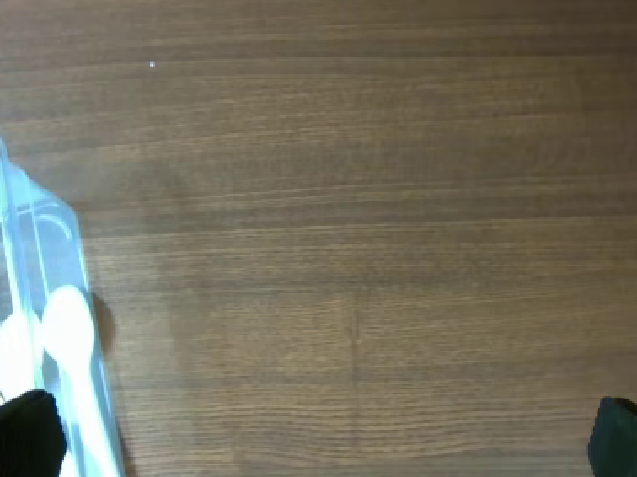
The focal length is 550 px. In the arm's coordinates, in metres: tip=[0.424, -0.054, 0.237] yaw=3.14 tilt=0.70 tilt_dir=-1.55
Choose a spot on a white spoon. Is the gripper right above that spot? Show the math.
White spoon: pixel (66, 317)
Where the gripper would land: (334, 387)
Offset right in the picture ≈ -0.169 m
Offset up in the picture ≈ 0.041 m
Picture right, in the arm's axes = (cos(yaw), sin(yaw)) = (cos(3.14), sin(3.14)) = (-1.000, 0.002)
Picture up, in the arm's axes = (-sin(yaw), cos(yaw)) = (-0.002, -1.000)
Move = offset right * picture right + offset up * picture up = -0.169 * (-1.000, 0.002) + 0.041 * (-0.002, -1.000) = (0.169, -0.041) m
Goal = tip + move = (0.424, -0.054) + (0.169, -0.041) = (0.593, -0.095) m
Length of the move = sqrt(0.169^2 + (-0.041)^2) = 0.174 m
Lined up (within 0.02 m)? 0.174 >= 0.02, so no
